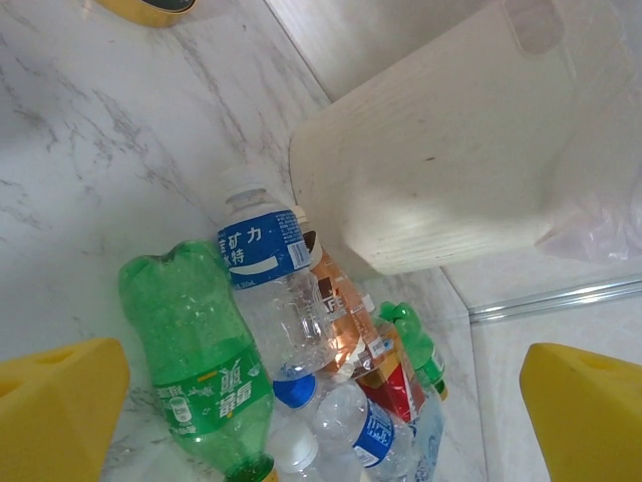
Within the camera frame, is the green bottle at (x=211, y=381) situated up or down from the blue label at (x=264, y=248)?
Down.
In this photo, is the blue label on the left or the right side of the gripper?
Left.
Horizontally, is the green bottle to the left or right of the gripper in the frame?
Left.
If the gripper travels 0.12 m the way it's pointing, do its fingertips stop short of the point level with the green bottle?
No.
